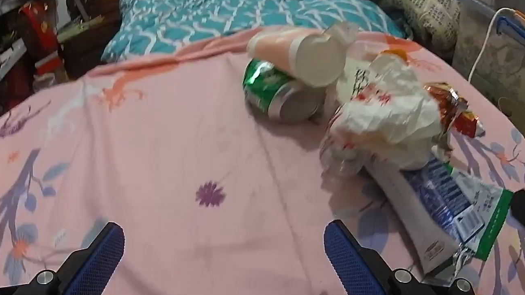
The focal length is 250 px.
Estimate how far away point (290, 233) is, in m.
0.182
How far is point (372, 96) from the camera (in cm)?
14.9
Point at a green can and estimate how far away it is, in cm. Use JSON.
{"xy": [276, 94], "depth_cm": 23.9}
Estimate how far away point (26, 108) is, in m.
0.461
